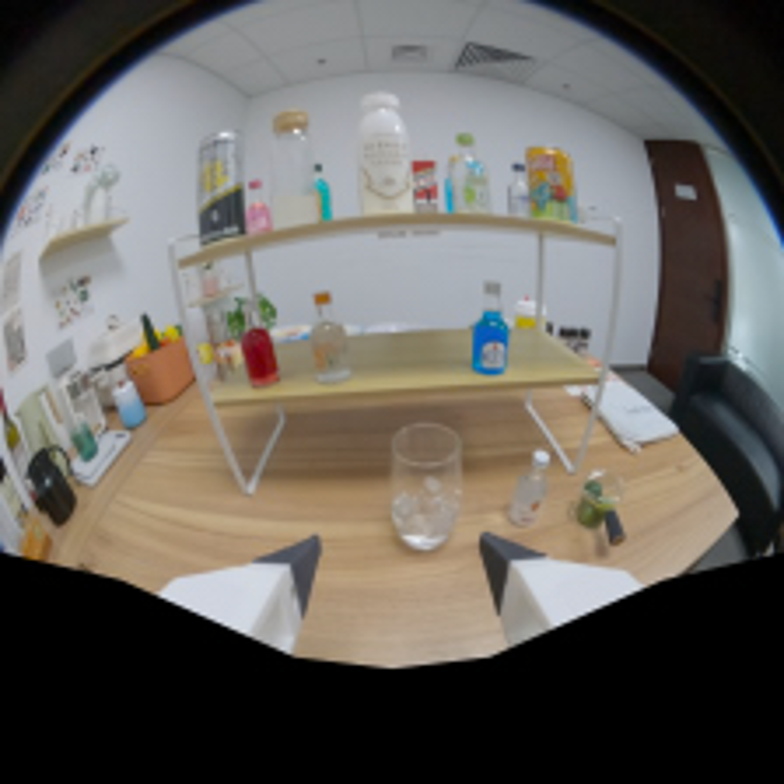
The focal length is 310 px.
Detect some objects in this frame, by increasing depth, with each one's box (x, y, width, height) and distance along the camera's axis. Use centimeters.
white bottle: [357, 94, 56, 120], 21.4 cm
yellow beverage can: [525, 147, 53, 77], 21.5 cm
black beverage can: [196, 130, 49, 115], 22.2 cm
glass jar: [270, 112, 48, 119], 24.1 cm
glass strainer with limes: [574, 469, 49, 59], 28.5 cm
white bottle: [508, 452, 42, 73], 29.7 cm
blue liquid bottle: [472, 280, 36, 94], 30.1 cm
small clear bottle: [312, 290, 38, 95], 30.4 cm
red liquid bottle: [242, 304, 38, 84], 31.1 cm
clear drinking glass: [392, 424, 70, 126], 31.1 cm
white bottle: [508, 164, 20, 53], 31.5 cm
wooden two-tier shelf: [168, 214, 455, 280], 36.6 cm
orange basket: [126, 340, 70, 62], 63.4 cm

